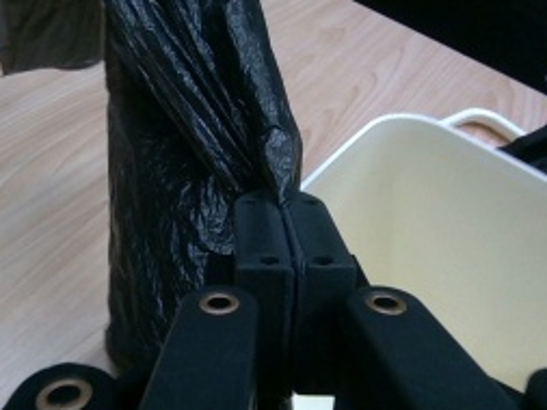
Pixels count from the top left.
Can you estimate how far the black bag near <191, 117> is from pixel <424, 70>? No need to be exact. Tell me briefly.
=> Roughly 42 cm in a straight line.
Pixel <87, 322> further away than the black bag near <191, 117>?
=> yes
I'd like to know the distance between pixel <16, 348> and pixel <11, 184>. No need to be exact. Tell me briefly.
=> They're about 12 cm apart.
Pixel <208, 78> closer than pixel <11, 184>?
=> yes
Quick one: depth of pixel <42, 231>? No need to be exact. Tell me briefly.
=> About 29 cm from the camera.
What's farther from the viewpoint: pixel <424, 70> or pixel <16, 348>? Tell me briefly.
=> Farther: pixel <424, 70>
